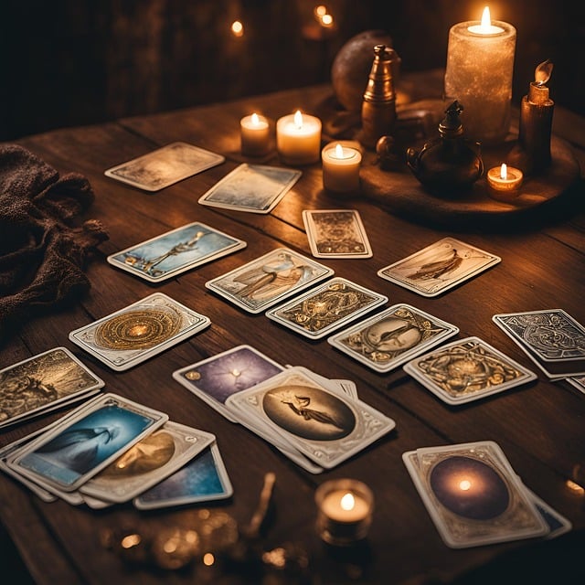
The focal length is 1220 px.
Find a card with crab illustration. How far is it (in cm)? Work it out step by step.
Location: (467, 371)
Endpoints: (403, 368), (536, 375)
Span in pixels = sqrt((536 - 403)^2 + (375 - 368)^2) = 133 px
Physical span: about 11.1 cm
Distance = focal length * physical span / span in pixels = 1220 * 11.1 / 133 = 101.8 cm
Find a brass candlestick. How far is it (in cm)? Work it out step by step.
Location: (537, 122)
Endpoints: (532, 174), (541, 63)
Span in pixels = sqrt((541 - 532)^2 + (174 - 63)^2) = 111 px
Physical span: about 11.4 cm
Distance = focal length * physical span / span in pixels = 1220 * 11.4 / 111 = 125.3 cm
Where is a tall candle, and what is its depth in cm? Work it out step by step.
Location: (483, 76)
Endpoints: (484, 8), (486, 143)
Span in pixels = sqrt((486 - 484)^2 + (143 - 8)^2) = 135 px
Physical span: about 14.4 cm
Distance = focal length * physical span / span in pixels = 1220 * 14.4 / 135 = 130.1 cm
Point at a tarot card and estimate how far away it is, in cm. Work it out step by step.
Location: (312, 417)
Endpoints: (229, 397), (379, 437)
Span in pixels = sqrt((379 - 229)^2 + (437 - 397)^2) = 155 px
Physical span: about 12.4 cm
Distance = focal length * physical span / span in pixels = 1220 * 12.4 / 155 = 97.6 cm
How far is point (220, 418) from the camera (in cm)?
98.3
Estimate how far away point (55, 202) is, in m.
1.255
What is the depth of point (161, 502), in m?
0.910
